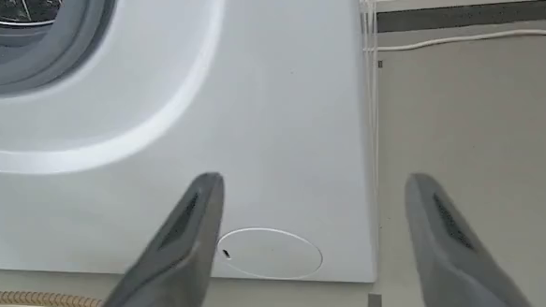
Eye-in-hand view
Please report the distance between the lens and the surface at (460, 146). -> about 665 millimetres
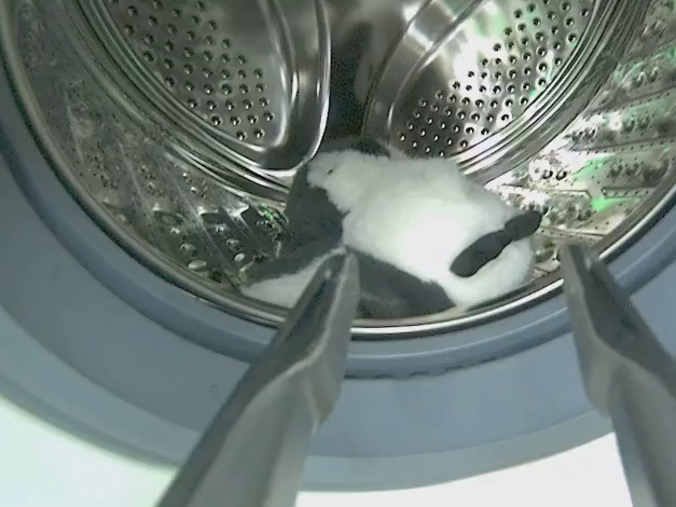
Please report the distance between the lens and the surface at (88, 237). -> about 234 millimetres
